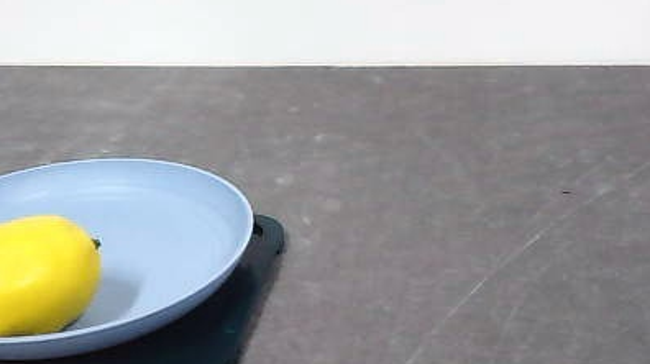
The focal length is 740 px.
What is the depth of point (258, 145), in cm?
58.2
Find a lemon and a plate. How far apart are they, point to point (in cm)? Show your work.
Lemon: at (17, 276), depth ~ 32.5 cm
Plate: at (173, 218), depth ~ 44.2 cm
Difference in the image plane ~ 6.4 cm
Depth difference = 44.2 - 32.5 = 11.7 cm
Distance = sqrt(difference in the image plane**2 + depth difference**2) = sqrt(6.4**2 + 11.7**2) = 13.3 cm
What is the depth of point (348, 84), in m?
0.702
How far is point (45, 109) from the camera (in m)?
0.680
